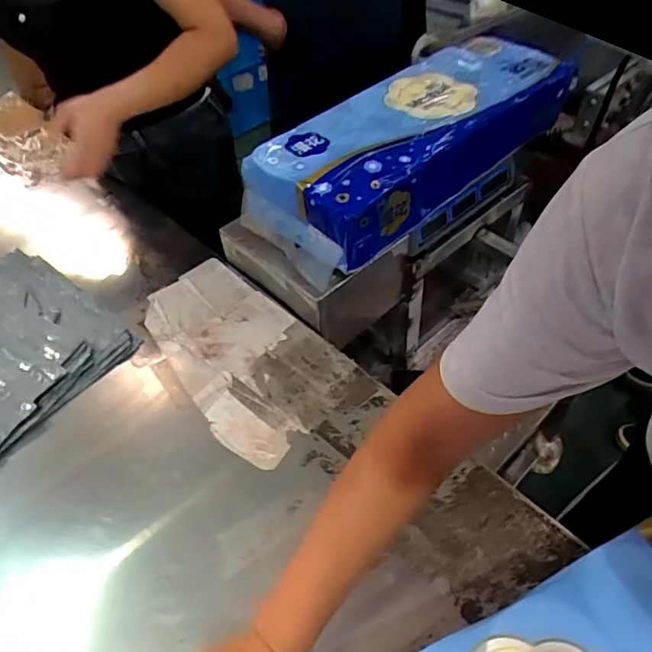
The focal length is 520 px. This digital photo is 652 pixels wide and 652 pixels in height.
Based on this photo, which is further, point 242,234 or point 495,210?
point 495,210

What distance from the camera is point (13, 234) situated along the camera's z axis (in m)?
1.546

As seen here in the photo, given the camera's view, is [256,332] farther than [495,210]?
No

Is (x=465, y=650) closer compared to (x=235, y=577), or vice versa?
(x=465, y=650)

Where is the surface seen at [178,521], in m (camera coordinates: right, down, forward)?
(-0.170, 0.226, 0.602)

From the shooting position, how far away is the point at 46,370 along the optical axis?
0.753 m

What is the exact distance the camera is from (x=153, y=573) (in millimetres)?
571

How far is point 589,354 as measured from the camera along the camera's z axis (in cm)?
31.9

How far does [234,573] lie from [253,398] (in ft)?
0.743

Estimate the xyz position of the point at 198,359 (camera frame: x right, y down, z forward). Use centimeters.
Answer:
(-19.1, 5.0, 78.4)

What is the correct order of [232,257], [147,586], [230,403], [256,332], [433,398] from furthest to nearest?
1. [232,257]
2. [256,332]
3. [230,403]
4. [147,586]
5. [433,398]

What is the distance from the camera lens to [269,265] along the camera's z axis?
0.821 metres

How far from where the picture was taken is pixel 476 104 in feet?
2.782

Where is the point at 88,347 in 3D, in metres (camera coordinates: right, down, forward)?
(-0.362, 0.033, 0.796)

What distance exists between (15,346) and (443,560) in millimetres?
677

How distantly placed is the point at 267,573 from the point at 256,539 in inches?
1.53

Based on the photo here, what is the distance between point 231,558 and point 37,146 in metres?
1.072

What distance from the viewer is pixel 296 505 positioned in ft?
2.044

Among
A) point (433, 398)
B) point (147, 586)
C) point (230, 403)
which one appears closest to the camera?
point (433, 398)

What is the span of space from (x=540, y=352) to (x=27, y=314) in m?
0.802

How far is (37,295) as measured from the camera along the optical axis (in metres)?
0.875

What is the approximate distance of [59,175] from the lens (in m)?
1.133

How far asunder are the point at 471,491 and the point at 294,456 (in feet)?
0.722
